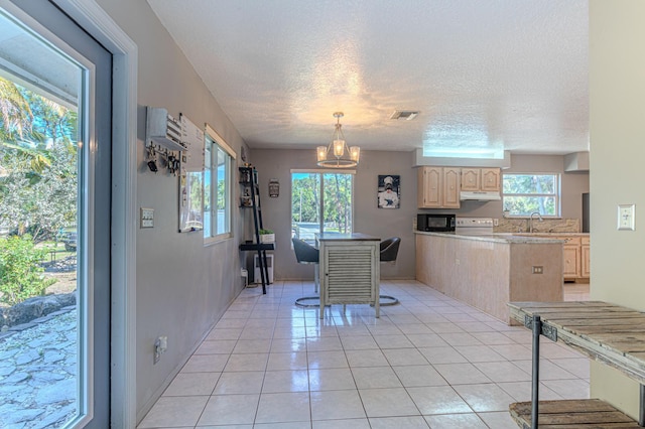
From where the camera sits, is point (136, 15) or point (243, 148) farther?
point (243, 148)

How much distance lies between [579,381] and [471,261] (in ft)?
6.72

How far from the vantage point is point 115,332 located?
5.52 ft

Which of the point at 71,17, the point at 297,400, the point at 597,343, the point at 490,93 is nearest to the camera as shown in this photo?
the point at 597,343

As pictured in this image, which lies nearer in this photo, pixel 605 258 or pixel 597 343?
pixel 597 343

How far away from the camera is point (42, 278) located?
1.31 metres

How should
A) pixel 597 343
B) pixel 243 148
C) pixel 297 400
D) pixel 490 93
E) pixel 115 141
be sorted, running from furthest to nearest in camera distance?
pixel 243 148 → pixel 490 93 → pixel 297 400 → pixel 115 141 → pixel 597 343

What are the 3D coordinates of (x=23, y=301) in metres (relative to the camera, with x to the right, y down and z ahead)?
(-1.07, 0.31, 1.21)

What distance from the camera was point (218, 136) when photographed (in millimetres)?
3592

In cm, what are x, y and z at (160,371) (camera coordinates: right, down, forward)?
(-102, 99, 212)

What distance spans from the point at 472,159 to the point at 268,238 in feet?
12.7

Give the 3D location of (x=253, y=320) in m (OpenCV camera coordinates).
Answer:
(-0.75, 1.15, 3.64)

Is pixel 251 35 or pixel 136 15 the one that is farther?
pixel 251 35

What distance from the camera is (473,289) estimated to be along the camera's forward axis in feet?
13.9

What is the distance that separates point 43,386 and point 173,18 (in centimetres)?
205

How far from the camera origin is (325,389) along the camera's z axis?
2195 millimetres

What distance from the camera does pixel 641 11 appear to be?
133cm

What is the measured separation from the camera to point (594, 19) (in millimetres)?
1552

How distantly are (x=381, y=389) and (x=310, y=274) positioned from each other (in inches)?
155

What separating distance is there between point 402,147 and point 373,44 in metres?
3.67

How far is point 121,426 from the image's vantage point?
171 cm

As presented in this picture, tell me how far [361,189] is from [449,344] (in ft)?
11.8

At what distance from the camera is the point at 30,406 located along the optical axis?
4.17 feet
